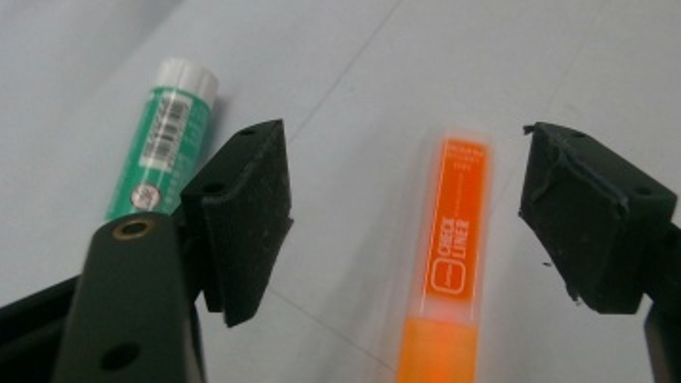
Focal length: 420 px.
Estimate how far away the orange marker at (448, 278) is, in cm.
15.5
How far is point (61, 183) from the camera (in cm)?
17.5
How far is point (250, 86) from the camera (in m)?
0.195
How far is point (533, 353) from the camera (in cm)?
15.8
